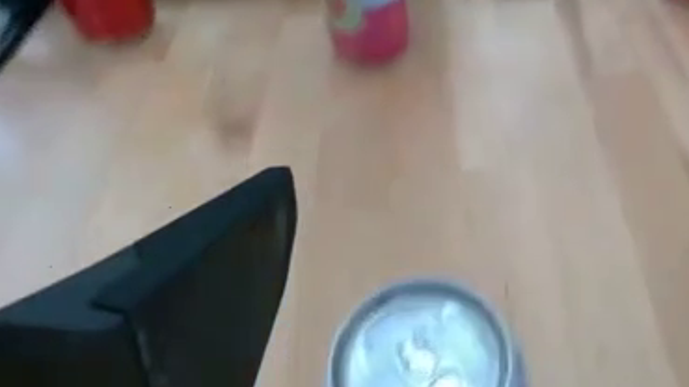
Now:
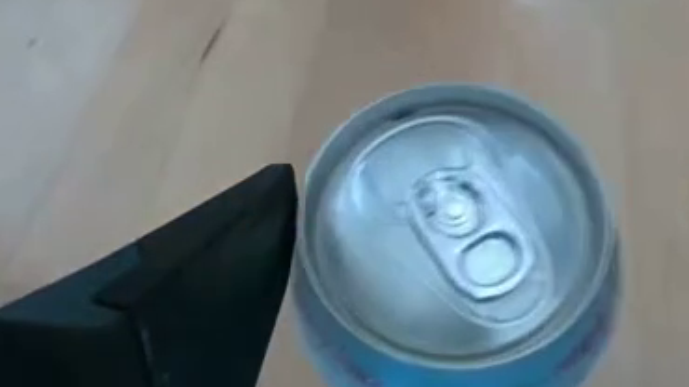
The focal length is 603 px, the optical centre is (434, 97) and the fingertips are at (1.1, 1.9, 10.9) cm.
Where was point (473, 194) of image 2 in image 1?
[431, 350]
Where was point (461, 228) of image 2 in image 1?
[426, 372]
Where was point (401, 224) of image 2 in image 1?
[390, 372]
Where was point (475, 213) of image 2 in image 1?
[434, 361]
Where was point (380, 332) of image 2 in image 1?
out of view
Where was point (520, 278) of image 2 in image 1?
out of view
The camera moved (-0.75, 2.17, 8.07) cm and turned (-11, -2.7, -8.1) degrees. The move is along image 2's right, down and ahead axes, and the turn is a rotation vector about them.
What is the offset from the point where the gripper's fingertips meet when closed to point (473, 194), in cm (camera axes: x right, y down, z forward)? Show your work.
Match in image 1: (431, 350)
Lens distortion: small
Corrected for the turn = (431, 350) rotated by (11, 2.7, 8.1) degrees = (433, 222)
Parallax in x = 433 − 473 = -40 px
Pixels from centre = 433 − 434 = -1 px
Depth = (focal length × move right − pixels from centre × move ahead) ÷ parallax = (603 × (-0.75) − (-1) × 8.07) ÷ (-40) = (-452.25 − (-8.07)) ÷ (-40) = -444.18 ÷ (-40) = 11.1 cm
Right of the camera = (x − centre x) × depth ÷ focal length = (473 − 434) × 11.1 ÷ 603 = 0.7 cm
Down from the camera = (y − centre y) × depth ÷ focal length = (194 − 97) × 11.1 ÷ 603 = 1.8 cm
Offset = (right, down, depth) − fingertips = (0.7, 1.8, 11.1) − (1.1, 1.9, 10.9) = (-0.4, -0.1, 0.2) cm
Between the fingers? yes
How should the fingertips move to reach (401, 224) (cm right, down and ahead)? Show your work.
Match in image 1: (390, 372)
Lens distortion: small, but the point shifts too little to triangulate reliably
Estimated depth ≈ 10.1 cm
Right of the camera = (x − centre x) × depth ÷ focal length = (401 − 434) × 10.1 ÷ 603 = -0.6 cm
Down from the camera = (y − centre y) × depth ÷ focal length = (224 − 97) × 10.1 ÷ 603 = 2.1 cm
Offset = (right, down, depth) − fingertips = (-0.6, 2.1, 10.1) − (1.1, 1.9, 10.9) = (-1.7, 0.2, -0.8) cm
Between the fingers? yes
